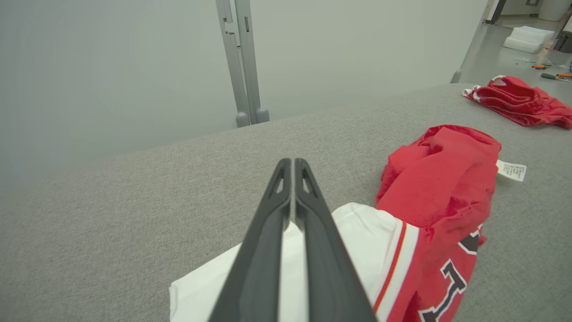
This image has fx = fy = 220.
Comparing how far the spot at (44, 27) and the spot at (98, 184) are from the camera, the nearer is the spot at (98, 184).
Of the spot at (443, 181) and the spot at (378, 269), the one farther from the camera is the spot at (443, 181).
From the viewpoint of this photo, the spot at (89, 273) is 19.8 cm away.
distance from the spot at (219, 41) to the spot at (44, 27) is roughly 35.5 cm
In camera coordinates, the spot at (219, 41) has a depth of 55.8 cm.
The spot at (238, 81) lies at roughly 63.7 cm from the camera.
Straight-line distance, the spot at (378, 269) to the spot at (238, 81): 60.2 cm.
